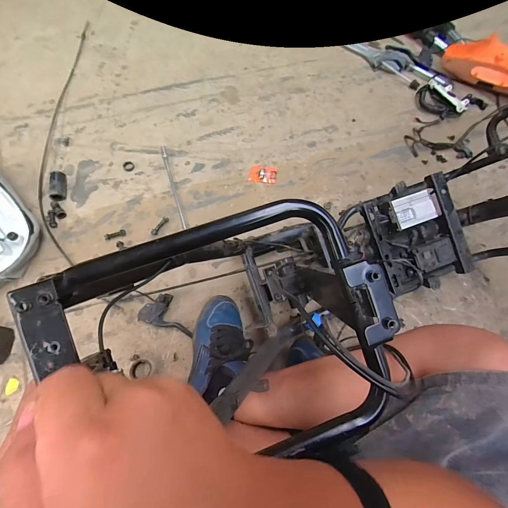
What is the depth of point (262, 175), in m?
0.81
